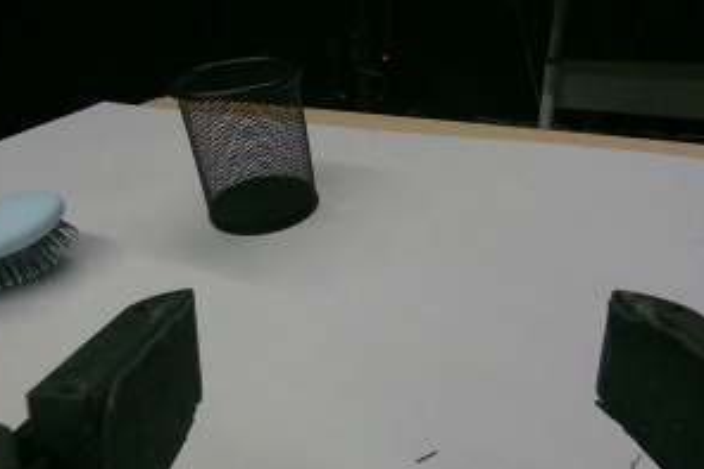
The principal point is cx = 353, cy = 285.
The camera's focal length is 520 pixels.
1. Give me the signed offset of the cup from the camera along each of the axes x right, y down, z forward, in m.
(-0.068, -0.110, 0.303)
